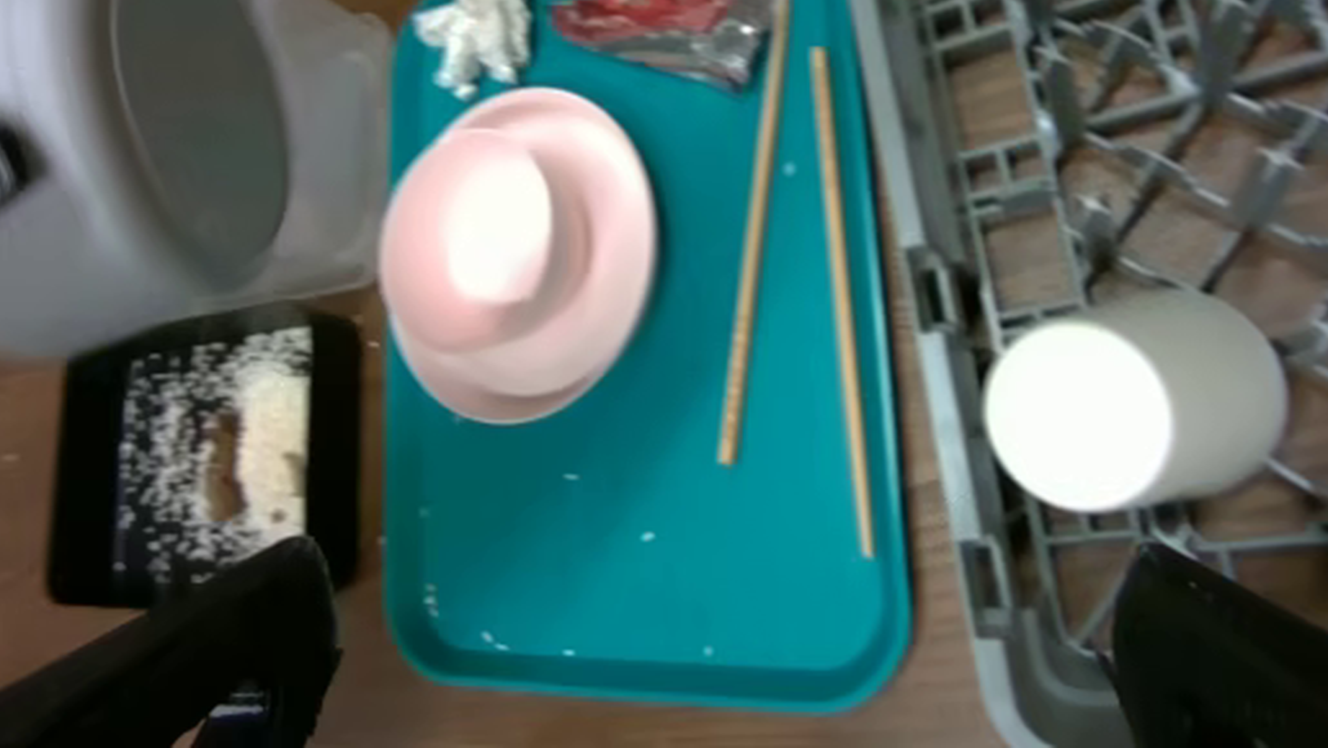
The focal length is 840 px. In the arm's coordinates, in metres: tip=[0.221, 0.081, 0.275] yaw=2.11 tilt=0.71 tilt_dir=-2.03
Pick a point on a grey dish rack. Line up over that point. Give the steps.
Grey dish rack: at (1269, 39)
Spot straight below the gripper: (972, 475)
Gap right in the image ~ 0.105 m
Gap up in the image ~ 0.164 m
Image right, in the arm's axes = (cos(yaw), sin(yaw)) = (cos(2.11), sin(2.11)) = (-0.513, 0.858)
Image up, in the arm's axes = (-sin(yaw), cos(yaw)) = (-0.858, -0.513)
Move = gap right * image right + gap up * image up = 0.105 * (-0.513, 0.858) + 0.164 * (-0.858, -0.513) = (-0.195, 0.006) m
New position = tip + move = (0.221, 0.081) + (-0.195, 0.006) = (0.026, 0.087) m
Distance to move = sqrt((-0.195)**2 + 0.006**2) = 0.195 m
Lined up already (within 0.02 m)? 0.195 >= 0.02, so no
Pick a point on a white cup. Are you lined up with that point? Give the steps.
White cup: at (1135, 390)
Spot straight below the gripper: (972, 475)
Gap right in the image ~ 0.048 m
Gap up in the image ~ 0.025 m
Image right, in the arm's axes = (cos(yaw), sin(yaw)) = (cos(2.11), sin(2.11)) = (-0.513, 0.858)
Image up, in the arm's axes = (-sin(yaw), cos(yaw)) = (-0.858, -0.513)
Move = gap right * image right + gap up * image up = 0.048 * (-0.513, 0.858) + 0.025 * (-0.858, -0.513) = (-0.046, 0.028) m
New position = tip + move = (0.221, 0.081) + (-0.046, 0.028) = (0.175, 0.109) m
Distance to move = sqrt((-0.046)**2 + 0.028**2) = 0.054 m
Lined up (within 0.02 m)? 0.054 >= 0.02, so no
